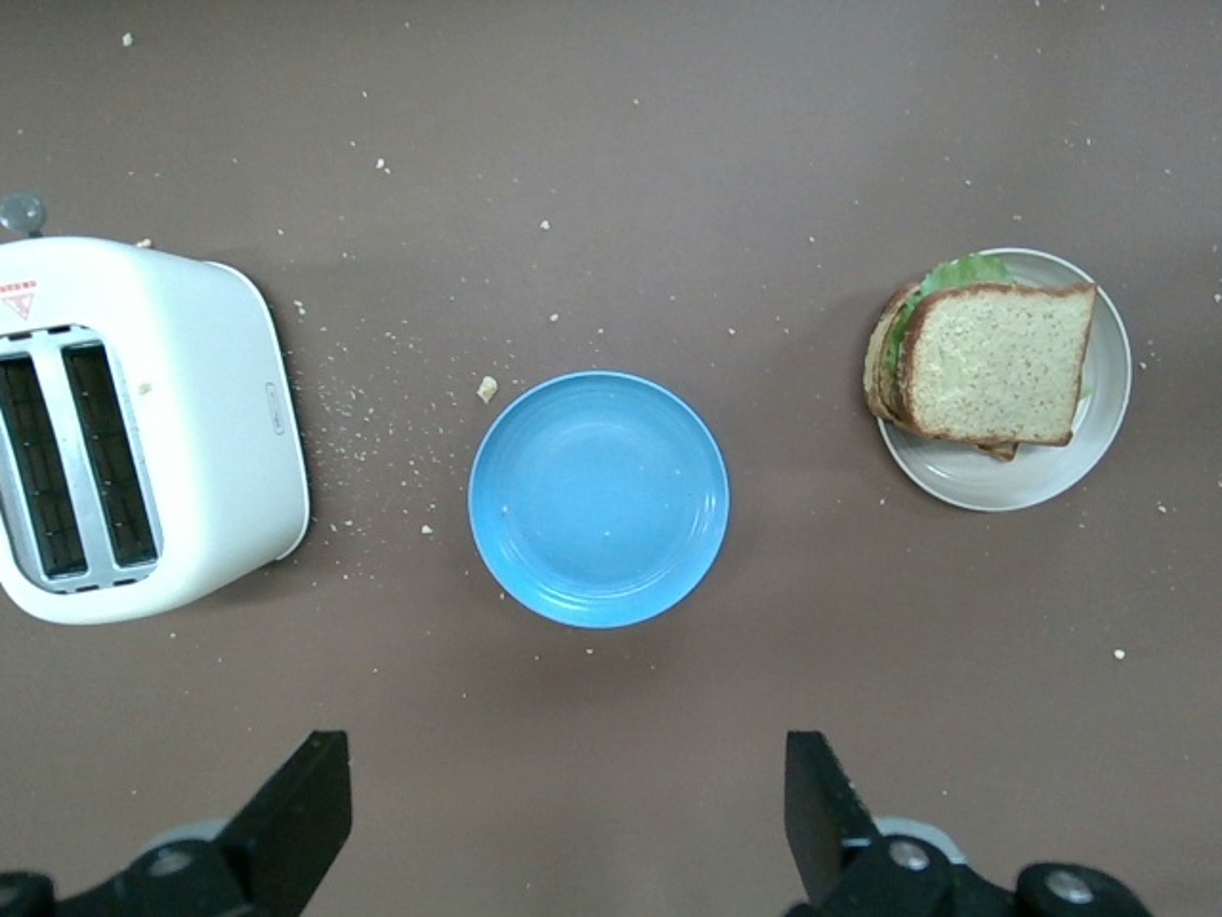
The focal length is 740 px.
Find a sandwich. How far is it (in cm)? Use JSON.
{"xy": [997, 360], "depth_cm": 49.7}
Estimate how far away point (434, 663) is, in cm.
60.2
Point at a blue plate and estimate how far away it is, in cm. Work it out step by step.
Position in the image: (598, 497)
Opposite edges: (468, 499), (730, 499)
Apparent size = 730 - 468 = 262 px
Physical size: about 19.9 cm
Depth = focal length * physical size / apparent size = 740 * 19.9 / 262 = 56.2 cm
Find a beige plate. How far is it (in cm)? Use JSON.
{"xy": [1047, 482], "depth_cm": 57.7}
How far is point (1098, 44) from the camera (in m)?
0.548
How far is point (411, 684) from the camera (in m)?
0.605
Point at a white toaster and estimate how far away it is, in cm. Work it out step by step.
Position in the image: (134, 430)
Opposite edges: (155, 251), (155, 614)
Apparent size = 614 - 251 = 363 px
Physical size: about 21.4 cm
Depth = focal length * physical size / apparent size = 740 * 21.4 / 363 = 43.6 cm
